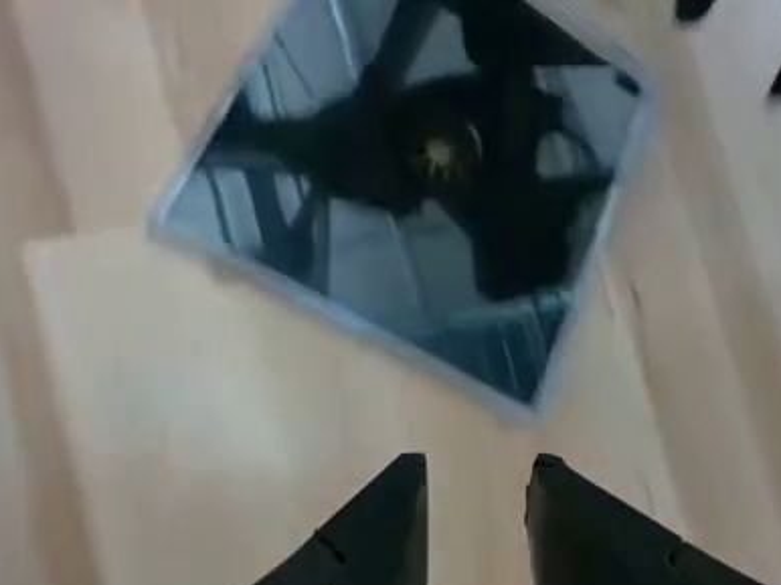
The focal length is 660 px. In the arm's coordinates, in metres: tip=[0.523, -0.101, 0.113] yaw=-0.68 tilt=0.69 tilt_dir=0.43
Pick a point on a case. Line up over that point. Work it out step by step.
Case: at (415, 187)
Where the gripper would land: (351, 513)
Gap right in the picture ≈ 0.018 m
Gap up in the picture ≈ 0.107 m
Picture right, in the arm's axes = (cos(yaw), sin(yaw)) = (cos(-0.68), sin(-0.68)) = (0.778, -0.629)
Picture up, in the arm's axes = (-sin(yaw), cos(yaw)) = (0.629, 0.778)
Move = gap right * picture right + gap up * picture up = 0.018 * (0.778, -0.629) + 0.107 * (0.629, 0.778) = (0.081, 0.072) m
Goal = tip + move = (0.523, -0.101) + (0.081, 0.072) = (0.604, -0.029) m
Distance to move = sqrt(0.081^2 + 0.072^2) = 0.108 m
Already lined up (within 0.02 m)? 0.108 >= 0.02, so no
